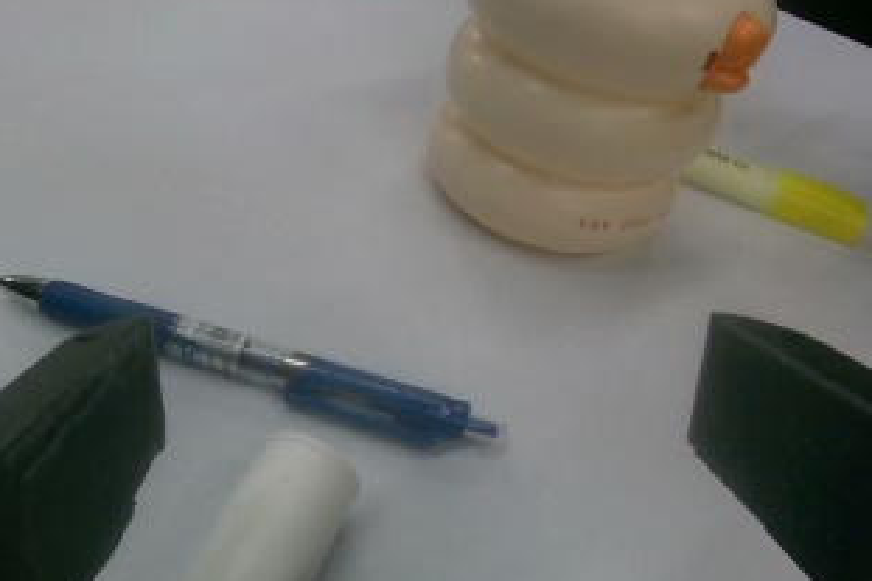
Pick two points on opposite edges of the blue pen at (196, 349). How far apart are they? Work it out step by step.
Physical size ≈ 14.9 cm
Edges: (14, 294), (494, 440)
Size in the image = √((494 - 14)² + (440 - 294)²) = 502 px
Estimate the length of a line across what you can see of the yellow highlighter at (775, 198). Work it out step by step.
Physical size ≈ 2.1 cm
Edges: (769, 215), (785, 173)
Size in the image = √((785 - 769)² + (215 - 173)²) = 45 px
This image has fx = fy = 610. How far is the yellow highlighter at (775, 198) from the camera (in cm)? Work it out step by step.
Depth = focal length · physical size / size in the image = 610 · 2.1 / 45 = 28.5 cm
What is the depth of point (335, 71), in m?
0.32
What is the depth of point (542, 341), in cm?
20.3
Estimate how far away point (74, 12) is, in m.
0.33
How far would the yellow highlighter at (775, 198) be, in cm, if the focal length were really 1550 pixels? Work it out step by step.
Depth = focal length · physical size / size in the image = 1550 · 2.1 / 45 = 72.3 cm
